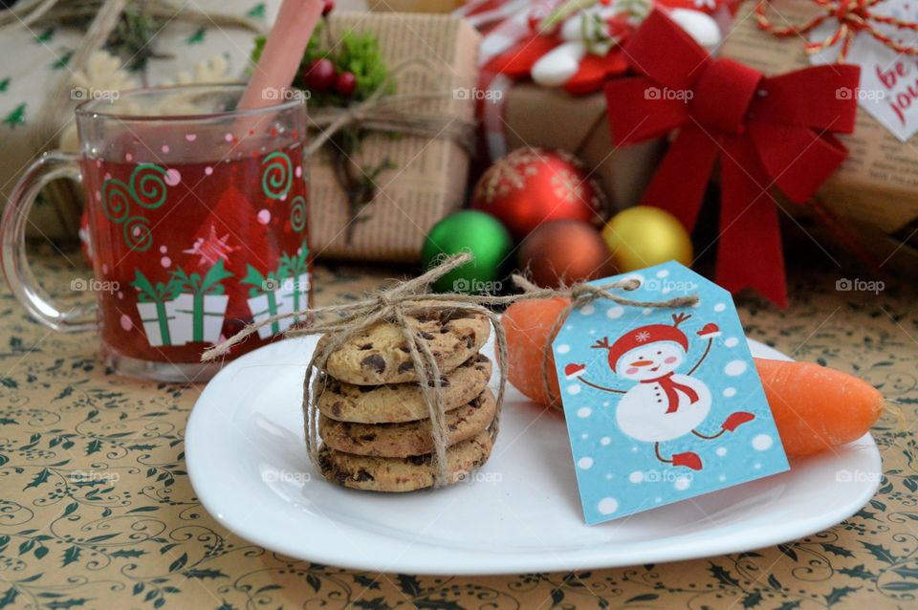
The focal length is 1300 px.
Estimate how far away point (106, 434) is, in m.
0.522
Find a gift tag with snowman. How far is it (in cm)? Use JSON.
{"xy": [661, 397], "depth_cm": 45.8}
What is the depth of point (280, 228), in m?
0.560
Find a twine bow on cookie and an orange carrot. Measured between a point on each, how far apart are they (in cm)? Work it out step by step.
Twine bow on cookie: at (419, 352), depth ~ 43.9 cm
Orange carrot: at (784, 383), depth ~ 46.7 cm
Offset across the image ~ 13.1 cm
Depth offset = 46.7 - 43.9 = 2.8 cm
Distance = sqrt(offset across the image**2 + depth offset**2) = sqrt(13.1**2 + 2.8**2) = 13.4 cm
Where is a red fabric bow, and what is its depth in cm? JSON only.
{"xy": [732, 137], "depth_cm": 65.4}
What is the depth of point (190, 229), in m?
0.537
